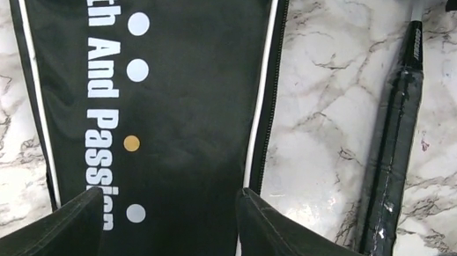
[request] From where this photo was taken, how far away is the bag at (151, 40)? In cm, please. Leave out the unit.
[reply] 18.2
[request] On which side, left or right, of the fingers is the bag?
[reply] left
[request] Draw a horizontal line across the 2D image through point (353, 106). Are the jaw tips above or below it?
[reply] below
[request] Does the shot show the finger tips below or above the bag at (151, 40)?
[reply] below
